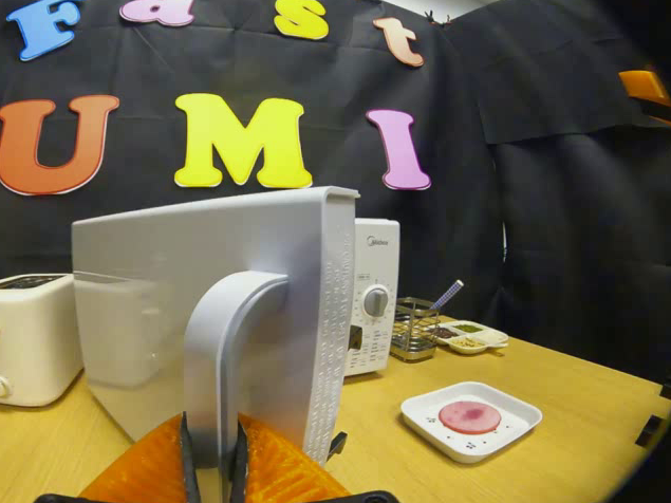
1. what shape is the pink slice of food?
Round, a flat disc
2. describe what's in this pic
A gripper with orange fingers holds the handle of an open white microwave door on a wooden table, with a toaster, a plate with a pink slice and a dish of seasonings nearby, and colourful letters on a black backdrop.
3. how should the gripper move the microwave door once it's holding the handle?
Keep a firm grip and swing the door slowly along its hinge arc rather than pulling straight.
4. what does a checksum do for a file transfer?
It lets you check that the data arrived without being corrupted.
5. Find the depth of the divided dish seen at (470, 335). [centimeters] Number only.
62.5
